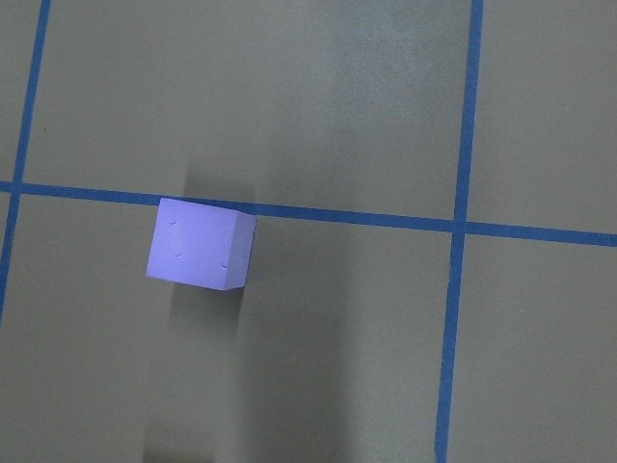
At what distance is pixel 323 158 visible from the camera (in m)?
0.388

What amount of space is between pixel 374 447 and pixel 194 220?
0.234 m

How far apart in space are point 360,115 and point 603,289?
0.244m

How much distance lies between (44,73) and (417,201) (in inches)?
14.52

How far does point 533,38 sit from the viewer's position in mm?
377

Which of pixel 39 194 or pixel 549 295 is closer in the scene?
pixel 549 295

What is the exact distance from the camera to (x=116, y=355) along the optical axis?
1.292 ft

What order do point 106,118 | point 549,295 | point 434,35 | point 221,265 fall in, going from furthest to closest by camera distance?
point 106,118 > point 434,35 > point 549,295 > point 221,265

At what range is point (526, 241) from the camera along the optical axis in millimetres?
365

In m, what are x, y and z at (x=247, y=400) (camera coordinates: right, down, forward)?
(-0.052, 0.145, 0.378)

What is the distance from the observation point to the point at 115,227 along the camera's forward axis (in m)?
0.403

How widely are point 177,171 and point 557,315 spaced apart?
344mm

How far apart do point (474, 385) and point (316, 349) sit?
13.1cm

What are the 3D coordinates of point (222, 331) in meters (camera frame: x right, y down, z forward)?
(-0.075, 0.088, 0.385)

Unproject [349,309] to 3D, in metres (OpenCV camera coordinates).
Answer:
(0.034, 0.067, 0.376)

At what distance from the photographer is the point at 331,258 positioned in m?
0.380

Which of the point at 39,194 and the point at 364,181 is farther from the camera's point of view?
the point at 39,194

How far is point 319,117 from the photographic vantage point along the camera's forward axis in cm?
39.1

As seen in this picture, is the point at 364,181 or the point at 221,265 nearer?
the point at 221,265

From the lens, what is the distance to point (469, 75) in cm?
38.0

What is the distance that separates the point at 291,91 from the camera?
39.5cm

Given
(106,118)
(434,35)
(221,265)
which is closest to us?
(221,265)

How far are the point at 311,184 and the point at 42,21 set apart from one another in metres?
0.309
